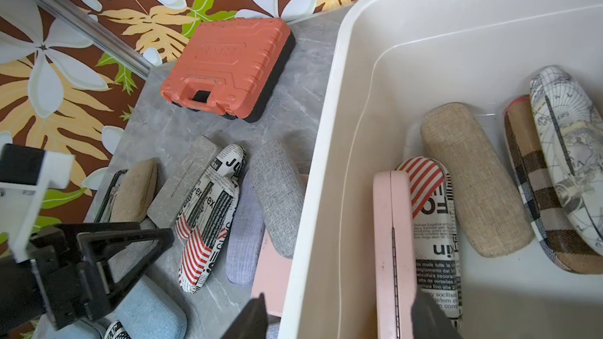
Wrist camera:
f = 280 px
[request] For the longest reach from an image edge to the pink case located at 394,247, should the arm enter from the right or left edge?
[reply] left
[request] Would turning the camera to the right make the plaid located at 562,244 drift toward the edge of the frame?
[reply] no
